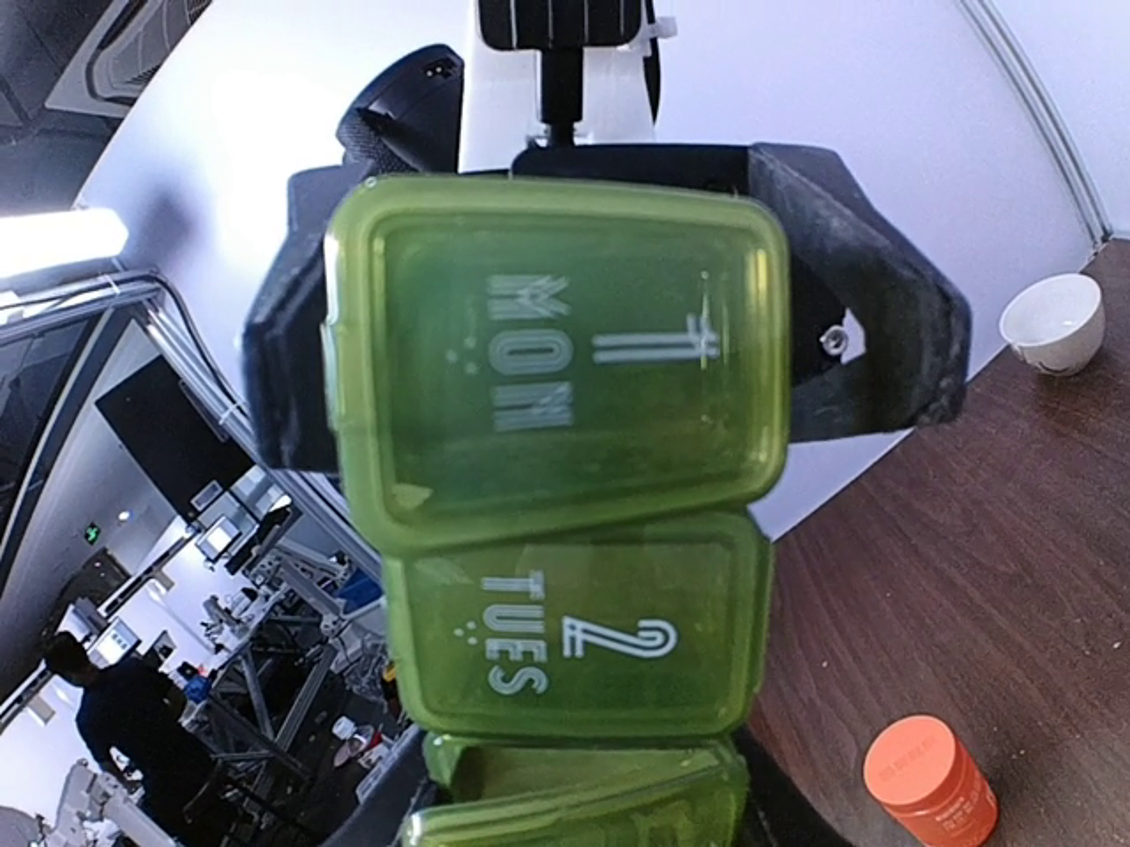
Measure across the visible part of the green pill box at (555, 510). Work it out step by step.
Physical size ≈ 4.2 cm
Endpoints: (350, 510), (747, 510)
Size in pixels = 747 - 350 = 397 px
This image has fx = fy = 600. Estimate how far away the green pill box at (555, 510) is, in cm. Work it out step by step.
Distance from the camera = focal length * physical size / size in pixels = 600 * 4.2 / 397 = 6.3 cm
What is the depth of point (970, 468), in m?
0.487
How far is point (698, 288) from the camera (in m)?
0.058
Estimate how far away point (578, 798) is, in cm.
6.1
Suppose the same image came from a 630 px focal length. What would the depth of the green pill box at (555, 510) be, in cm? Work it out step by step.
Distance from the camera = focal length * physical size / size in pixels = 630 * 4.2 / 397 = 6.7 cm
